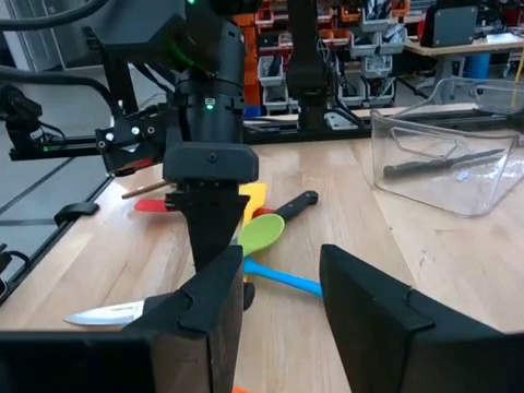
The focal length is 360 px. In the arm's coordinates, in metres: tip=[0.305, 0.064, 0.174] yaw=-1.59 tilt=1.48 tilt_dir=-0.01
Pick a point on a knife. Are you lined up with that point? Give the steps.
Knife: pixel (119, 314)
Spot straight below the gripper: below the image
Gap right in the image ≈ -0.147 m
Gap up in the image ≈ 0.152 m
Image right, in the arm's axes = (cos(yaw), sin(yaw)) = (cos(-1.59), sin(-1.59)) = (-0.019, -1.000)
Image up, in the arm's axes = (-sin(yaw), cos(yaw)) = (1.000, -0.019)
Move = gap right × image right + gap up × image up = -0.147 × (-0.019, -1.000) + 0.152 × (1.000, -0.019) = (0.155, 0.144) m
Goal = tip + move = (0.305, 0.064) + (0.155, 0.144) = (0.460, 0.208) m
Distance to move = √(0.155² + 0.144²) = 0.212 m
Lined up (within 0.02 m)? 0.212 ≥ 0.02, so no
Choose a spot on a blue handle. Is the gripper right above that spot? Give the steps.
Blue handle: pixel (252, 269)
Spot straight below the gripper: below the image
Gap right in the image ≈ -0.024 m
Gap up in the image ≈ 0.197 m
Image right, in the arm's axes = (cos(yaw), sin(yaw)) = (cos(-1.59), sin(-1.59)) = (-0.019, -1.000)
Image up, in the arm's axes = (-sin(yaw), cos(yaw)) = (1.000, -0.019)
Move = gap right × image right + gap up × image up = -0.024 × (-0.019, -1.000) + 0.197 × (1.000, -0.019) = (0.197, 0.020) m
Goal = tip + move = (0.305, 0.064) + (0.197, 0.020) = (0.502, 0.084) m
Distance to move = √(0.197² + 0.020²) = 0.198 m
Lined up (within 0.02 m)? 0.198 ≥ 0.02, so no
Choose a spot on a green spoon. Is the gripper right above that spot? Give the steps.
Green spoon: pixel (260, 234)
Spot straight below the gripper: below the image
Gap right in the image ≈ -0.014 m
Gap up in the image ≈ 0.236 m
Image right, in the arm's axes = (cos(yaw), sin(yaw)) = (cos(-1.59), sin(-1.59)) = (-0.019, -1.000)
Image up, in the arm's axes = (-sin(yaw), cos(yaw)) = (1.000, -0.019)
Move = gap right × image right + gap up × image up = -0.014 × (-0.019, -1.000) + 0.236 × (1.000, -0.019) = (0.236, 0.010) m
Goal = tip + move = (0.305, 0.064) + (0.236, 0.010) = (0.541, 0.074) m
Distance to move = √(0.236² + 0.010²) = 0.236 m
Lined up (within 0.02 m)? 0.236 ≥ 0.02, so no
